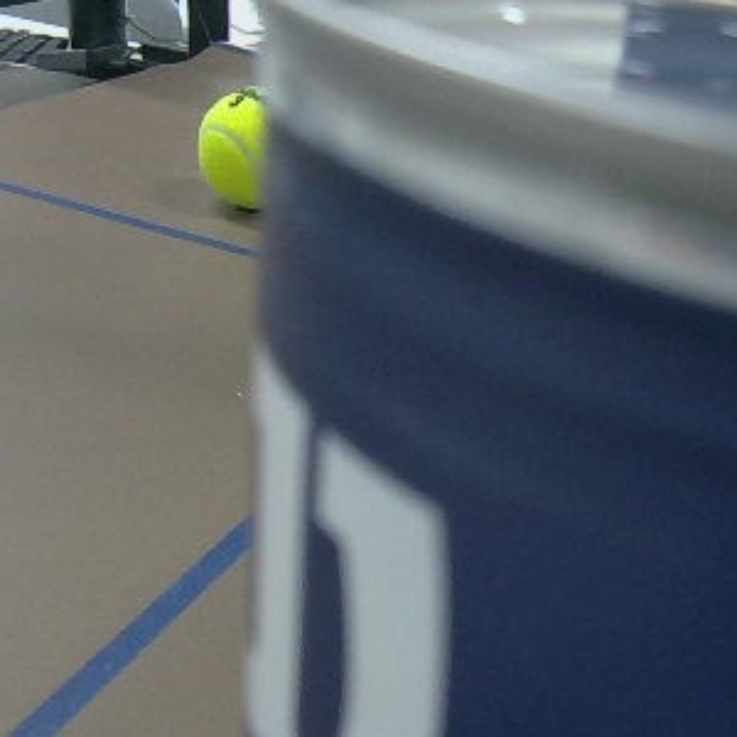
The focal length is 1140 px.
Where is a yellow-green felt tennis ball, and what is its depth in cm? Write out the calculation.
Position in the image: (229, 146)
Opposite edges: (232, 94), (232, 205)
Apparent size = 205 − 94 = 111 px
Actual size ≈ 5.9 cm
Distance = focal length × actual size / apparent size = 1140 × 5.9 / 111 = 60.6 cm
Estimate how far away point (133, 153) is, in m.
0.73
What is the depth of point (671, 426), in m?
0.12
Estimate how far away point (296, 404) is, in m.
0.16
